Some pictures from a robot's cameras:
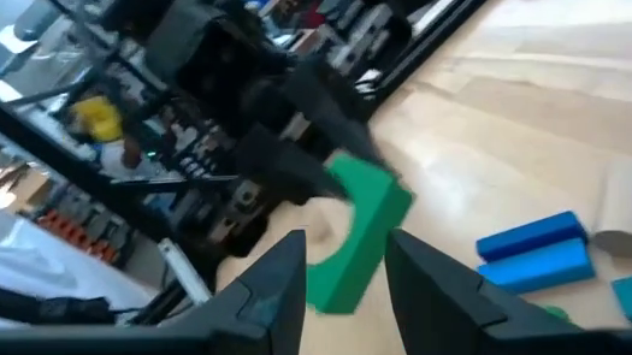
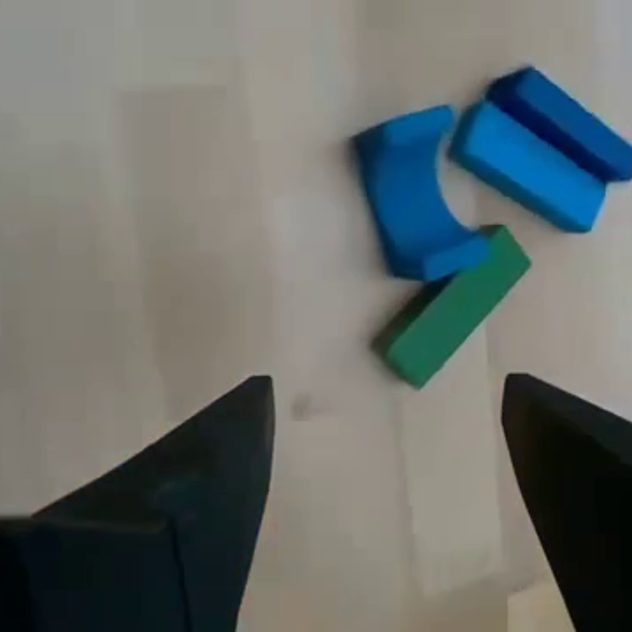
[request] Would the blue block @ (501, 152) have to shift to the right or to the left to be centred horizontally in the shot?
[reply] Left
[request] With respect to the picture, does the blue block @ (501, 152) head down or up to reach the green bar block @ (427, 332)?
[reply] Down
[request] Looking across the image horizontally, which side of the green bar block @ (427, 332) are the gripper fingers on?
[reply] Left
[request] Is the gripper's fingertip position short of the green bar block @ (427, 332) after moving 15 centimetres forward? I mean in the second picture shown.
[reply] Nope
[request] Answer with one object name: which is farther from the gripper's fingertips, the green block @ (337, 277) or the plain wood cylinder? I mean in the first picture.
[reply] The plain wood cylinder
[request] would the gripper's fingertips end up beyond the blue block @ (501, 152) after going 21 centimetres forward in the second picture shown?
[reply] Yep
